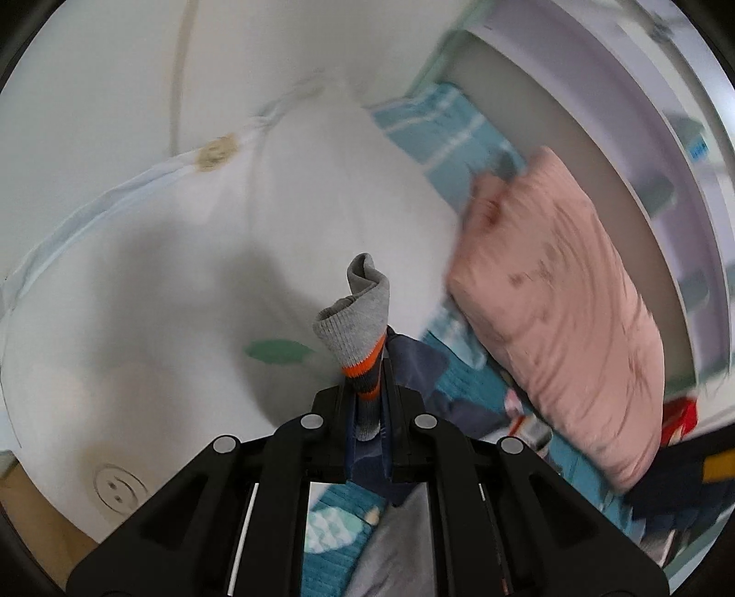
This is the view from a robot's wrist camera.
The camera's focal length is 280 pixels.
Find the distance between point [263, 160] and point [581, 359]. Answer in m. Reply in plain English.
The segment joining point [263, 160] and point [581, 359] has a length of 0.581m.

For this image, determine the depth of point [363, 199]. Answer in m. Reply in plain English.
The camera is separated from point [363, 199] by 0.371m.

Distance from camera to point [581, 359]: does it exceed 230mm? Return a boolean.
True

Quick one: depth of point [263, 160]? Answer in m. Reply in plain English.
The camera is separated from point [263, 160] by 0.342m.

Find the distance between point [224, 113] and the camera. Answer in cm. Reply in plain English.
Relative to the camera, point [224, 113] sits at a depth of 29.2cm.

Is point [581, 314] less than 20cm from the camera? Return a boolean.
False

